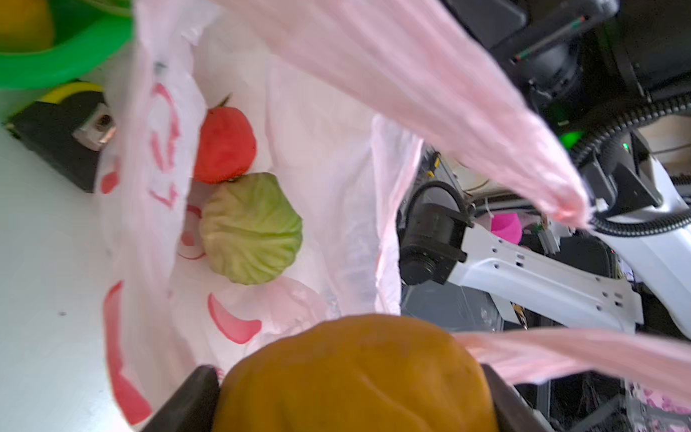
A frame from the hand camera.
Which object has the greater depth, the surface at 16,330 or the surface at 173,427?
The surface at 16,330.
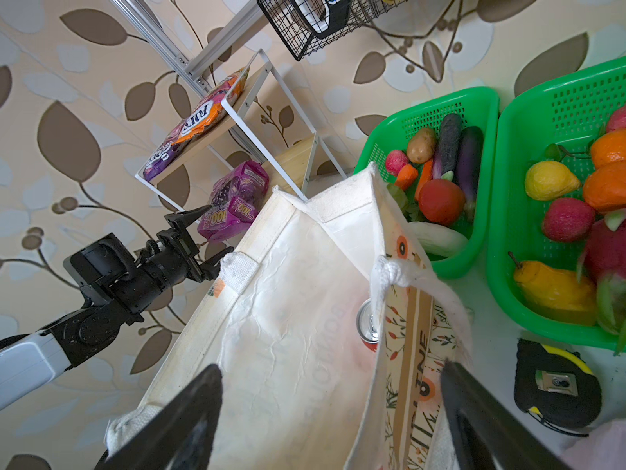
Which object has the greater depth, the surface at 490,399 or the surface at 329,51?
The surface at 329,51.
